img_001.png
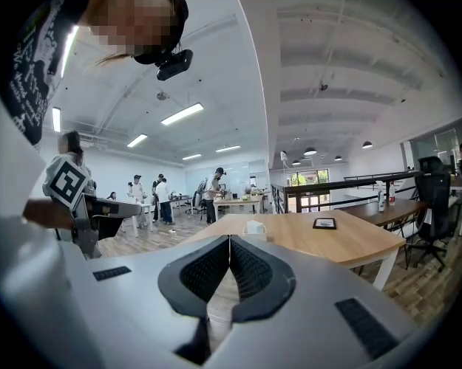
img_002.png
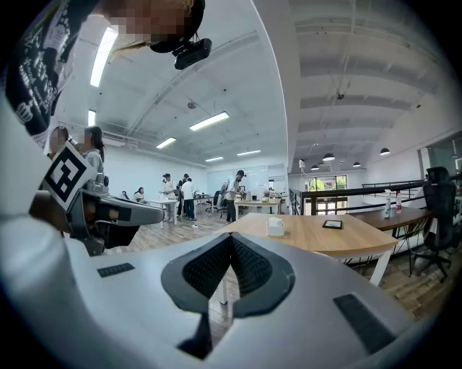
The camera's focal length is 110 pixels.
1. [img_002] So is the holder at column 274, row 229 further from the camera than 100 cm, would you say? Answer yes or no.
No
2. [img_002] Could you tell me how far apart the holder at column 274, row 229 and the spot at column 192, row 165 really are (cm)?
About 659 cm
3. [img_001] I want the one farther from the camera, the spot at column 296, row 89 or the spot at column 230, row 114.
The spot at column 230, row 114
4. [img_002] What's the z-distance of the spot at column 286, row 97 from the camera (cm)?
About 103 cm
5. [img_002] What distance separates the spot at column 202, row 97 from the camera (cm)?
About 253 cm
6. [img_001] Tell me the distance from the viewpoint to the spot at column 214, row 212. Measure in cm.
About 284 cm
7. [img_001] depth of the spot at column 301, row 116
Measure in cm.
About 345 cm
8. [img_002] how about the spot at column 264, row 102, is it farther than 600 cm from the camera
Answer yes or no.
No
